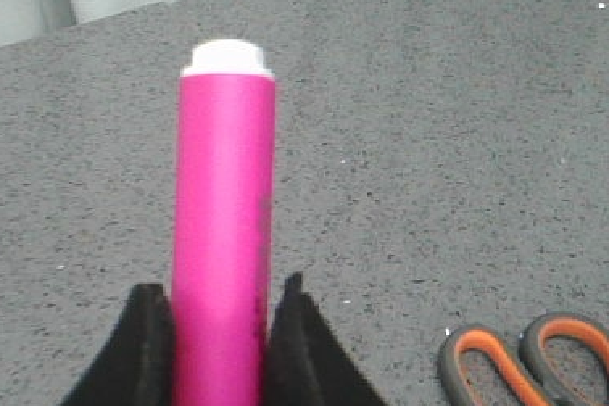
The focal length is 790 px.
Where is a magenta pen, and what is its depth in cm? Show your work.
Position in the image: (226, 118)
Opposite edges: (172, 289), (267, 292)
Size in pixels = sqrt((267 - 172)^2 + (292 - 289)^2) = 95 px
Physical size: about 1.3 cm
Distance from the camera = focal length * physical size / size in pixels = 790 * 1.3 / 95 = 10.8 cm
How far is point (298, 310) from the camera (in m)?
0.10
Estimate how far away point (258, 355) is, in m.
0.11
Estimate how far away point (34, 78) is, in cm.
49.3
